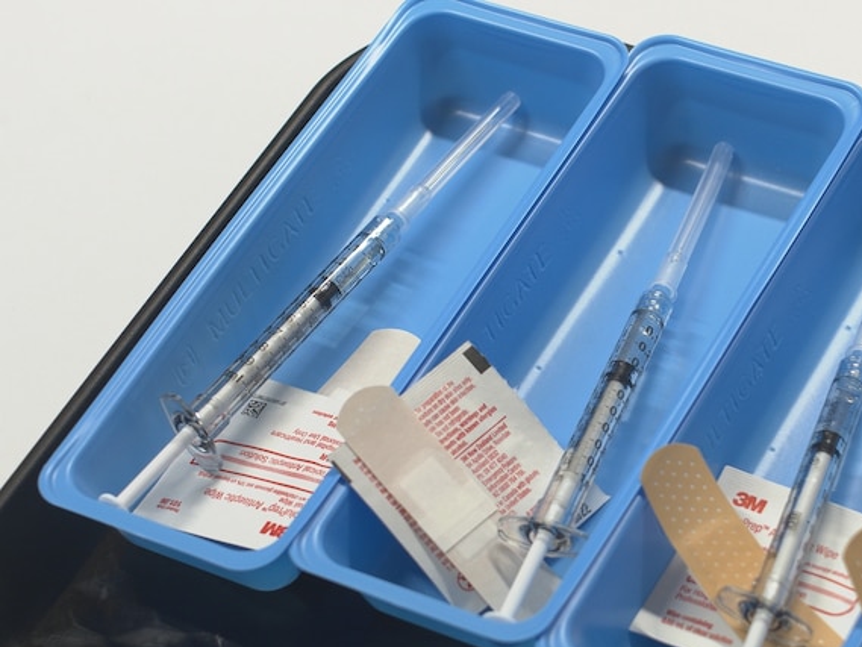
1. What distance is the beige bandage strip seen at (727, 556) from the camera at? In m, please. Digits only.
0.585
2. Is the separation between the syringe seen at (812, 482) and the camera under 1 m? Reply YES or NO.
YES.
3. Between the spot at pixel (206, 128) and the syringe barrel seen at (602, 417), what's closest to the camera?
syringe barrel seen at (602, 417)
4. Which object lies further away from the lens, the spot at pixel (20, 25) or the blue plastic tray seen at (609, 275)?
spot at pixel (20, 25)
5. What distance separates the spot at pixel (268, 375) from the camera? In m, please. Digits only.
0.643
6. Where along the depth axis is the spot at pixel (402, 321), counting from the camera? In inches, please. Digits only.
26.4
